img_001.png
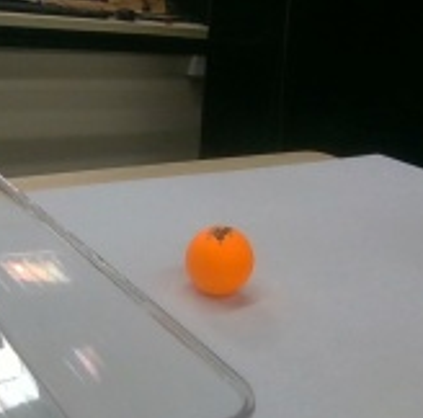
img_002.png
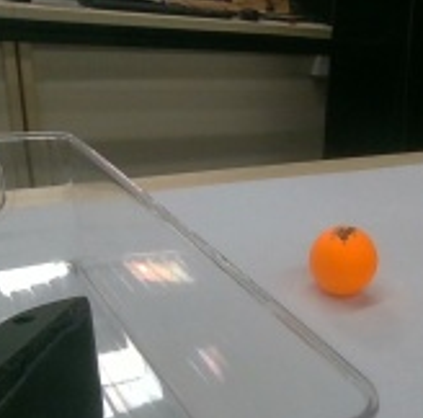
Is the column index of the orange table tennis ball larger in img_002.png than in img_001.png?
Yes
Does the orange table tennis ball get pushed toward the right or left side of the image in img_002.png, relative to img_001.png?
Right
